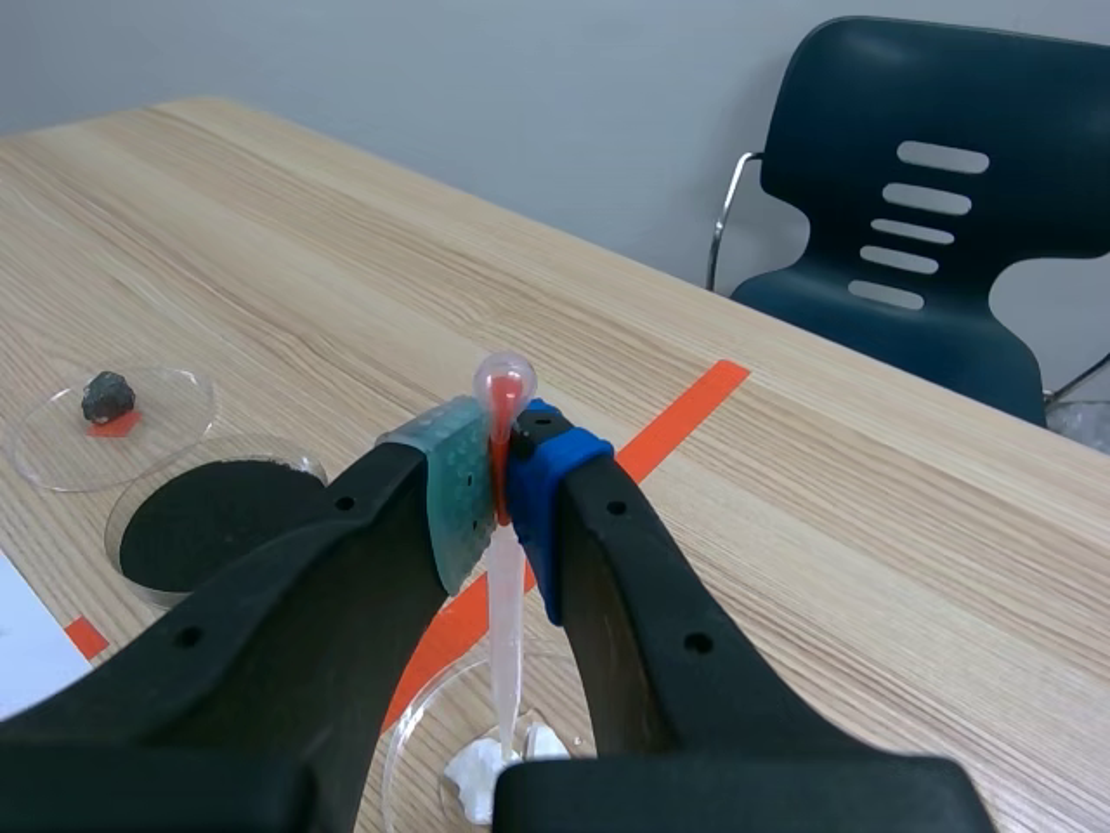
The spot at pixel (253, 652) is 17.8 cm above the table.
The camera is 23.9 cm above the table.
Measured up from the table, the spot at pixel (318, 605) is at 17.2 cm.
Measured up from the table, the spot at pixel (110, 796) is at 19.1 cm.
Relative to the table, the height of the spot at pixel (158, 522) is 0.0 cm.
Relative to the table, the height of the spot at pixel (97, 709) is 18.2 cm.
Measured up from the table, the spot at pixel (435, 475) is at 16.4 cm.
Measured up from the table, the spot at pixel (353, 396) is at 0.0 cm.
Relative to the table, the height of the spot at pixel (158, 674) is 18.1 cm.
